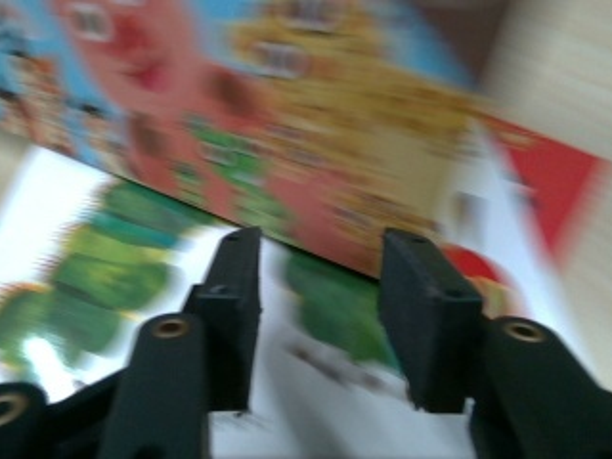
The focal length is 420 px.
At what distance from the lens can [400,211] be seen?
9.0 centimetres

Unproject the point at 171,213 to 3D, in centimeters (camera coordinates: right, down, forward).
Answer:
(-4.5, -0.5, 13.7)

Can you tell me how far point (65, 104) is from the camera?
0.133 metres

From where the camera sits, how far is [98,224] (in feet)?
0.441

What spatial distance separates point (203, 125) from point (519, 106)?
17.0 centimetres

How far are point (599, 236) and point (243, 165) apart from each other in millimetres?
142

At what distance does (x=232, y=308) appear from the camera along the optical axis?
0.070m

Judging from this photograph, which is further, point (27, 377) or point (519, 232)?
point (519, 232)

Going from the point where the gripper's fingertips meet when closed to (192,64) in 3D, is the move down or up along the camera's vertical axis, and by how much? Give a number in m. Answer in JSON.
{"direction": "up", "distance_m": 0.043}

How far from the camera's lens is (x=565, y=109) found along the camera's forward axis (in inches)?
8.06

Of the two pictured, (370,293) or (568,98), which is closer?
(370,293)

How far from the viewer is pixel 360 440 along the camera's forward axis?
10.0 cm

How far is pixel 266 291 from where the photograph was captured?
12.2 centimetres

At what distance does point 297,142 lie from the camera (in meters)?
0.091

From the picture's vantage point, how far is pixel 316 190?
0.317 ft

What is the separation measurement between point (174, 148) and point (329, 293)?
0.061 m

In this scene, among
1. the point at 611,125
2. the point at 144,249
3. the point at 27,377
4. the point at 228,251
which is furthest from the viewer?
the point at 611,125

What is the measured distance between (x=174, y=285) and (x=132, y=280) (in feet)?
0.044

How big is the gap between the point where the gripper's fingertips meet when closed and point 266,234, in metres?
0.014

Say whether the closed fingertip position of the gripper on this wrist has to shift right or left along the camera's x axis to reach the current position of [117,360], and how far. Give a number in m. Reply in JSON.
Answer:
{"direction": "left", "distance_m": 0.053}

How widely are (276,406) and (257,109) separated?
0.235 feet

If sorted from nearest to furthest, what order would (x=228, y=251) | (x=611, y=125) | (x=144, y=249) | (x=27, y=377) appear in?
(x=228, y=251), (x=27, y=377), (x=144, y=249), (x=611, y=125)

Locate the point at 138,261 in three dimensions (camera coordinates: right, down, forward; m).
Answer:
(-0.052, 0.010, 0.127)

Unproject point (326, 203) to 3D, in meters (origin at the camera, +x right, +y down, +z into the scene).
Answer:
(0.005, -0.006, 0.098)

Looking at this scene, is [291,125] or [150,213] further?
[150,213]

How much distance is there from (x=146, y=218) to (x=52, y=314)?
0.040 m

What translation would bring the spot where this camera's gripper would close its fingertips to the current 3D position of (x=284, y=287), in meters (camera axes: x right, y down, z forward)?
(-0.008, 0.011, 0.010)
